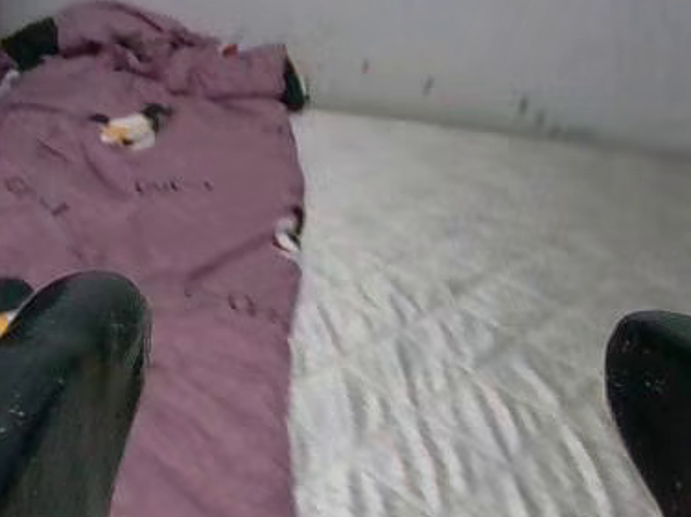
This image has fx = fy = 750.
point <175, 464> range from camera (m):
0.56
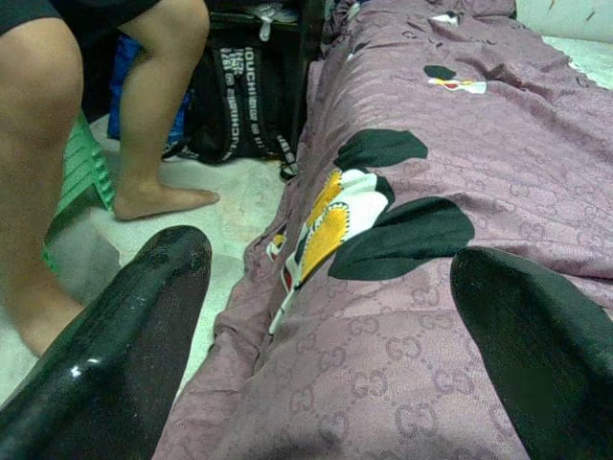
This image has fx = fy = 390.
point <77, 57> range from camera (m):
0.44
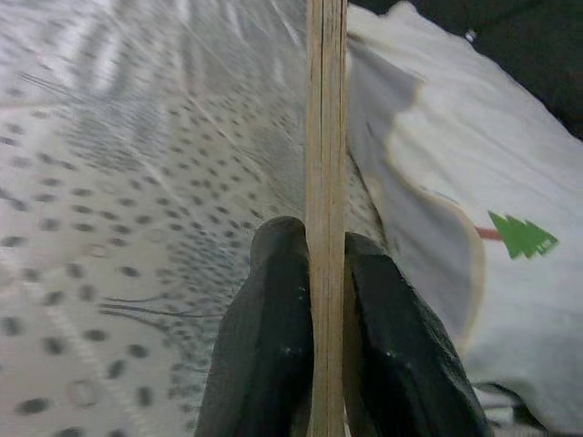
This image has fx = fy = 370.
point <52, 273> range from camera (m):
0.17
